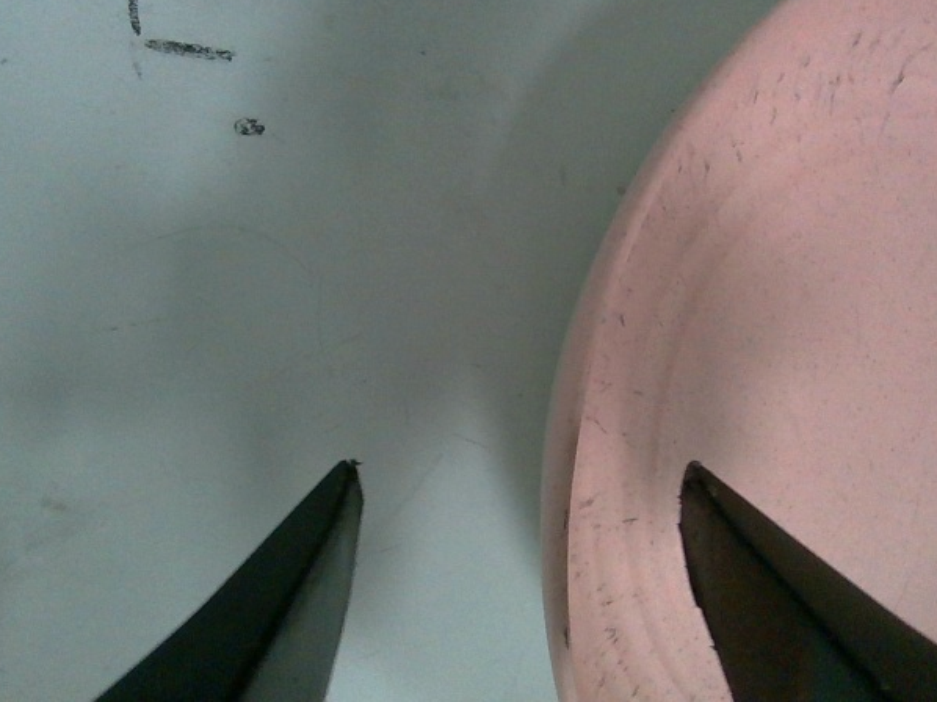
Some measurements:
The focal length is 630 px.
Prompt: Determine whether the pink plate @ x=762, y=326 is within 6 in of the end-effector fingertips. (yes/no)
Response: Yes

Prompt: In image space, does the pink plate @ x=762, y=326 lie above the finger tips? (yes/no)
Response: Yes

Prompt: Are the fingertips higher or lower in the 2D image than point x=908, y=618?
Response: Higher

